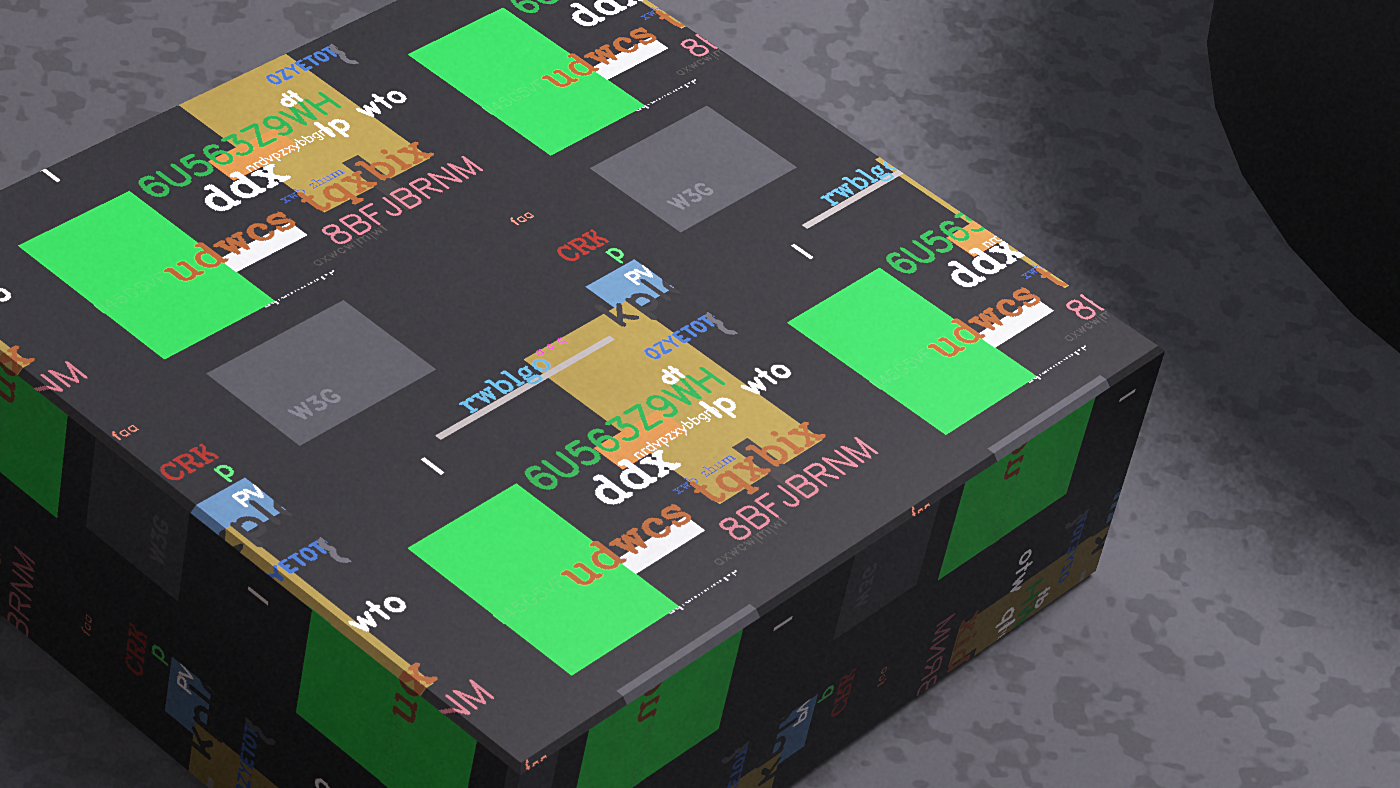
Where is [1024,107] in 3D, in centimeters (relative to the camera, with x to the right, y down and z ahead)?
(5.0, -4.4, 66.2)

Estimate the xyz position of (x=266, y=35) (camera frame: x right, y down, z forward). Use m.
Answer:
(-0.064, -0.053, 0.643)

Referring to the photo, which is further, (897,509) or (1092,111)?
(1092,111)

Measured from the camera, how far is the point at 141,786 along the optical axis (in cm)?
52.4

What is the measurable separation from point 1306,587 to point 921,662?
0.065 m

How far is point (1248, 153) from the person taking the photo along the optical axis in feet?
2.151

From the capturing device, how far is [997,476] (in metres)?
0.538

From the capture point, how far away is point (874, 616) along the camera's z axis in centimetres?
53.3

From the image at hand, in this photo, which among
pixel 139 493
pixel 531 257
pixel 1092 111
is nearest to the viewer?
pixel 139 493

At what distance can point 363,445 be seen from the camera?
0.516 metres

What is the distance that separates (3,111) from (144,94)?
21mm

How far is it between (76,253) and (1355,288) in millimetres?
200

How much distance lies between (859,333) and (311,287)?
69 mm

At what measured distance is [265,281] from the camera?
1.759 feet

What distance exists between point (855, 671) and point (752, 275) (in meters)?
0.053

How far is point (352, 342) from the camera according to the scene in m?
0.530

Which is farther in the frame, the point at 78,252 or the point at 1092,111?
the point at 1092,111

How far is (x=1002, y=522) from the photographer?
0.548 m

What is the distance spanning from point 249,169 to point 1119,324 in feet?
0.372

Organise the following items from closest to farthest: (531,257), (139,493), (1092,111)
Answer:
(139,493) → (531,257) → (1092,111)

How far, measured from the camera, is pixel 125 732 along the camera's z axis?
1.740ft

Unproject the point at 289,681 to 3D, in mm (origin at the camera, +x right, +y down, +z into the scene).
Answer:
(-48, 33, 504)
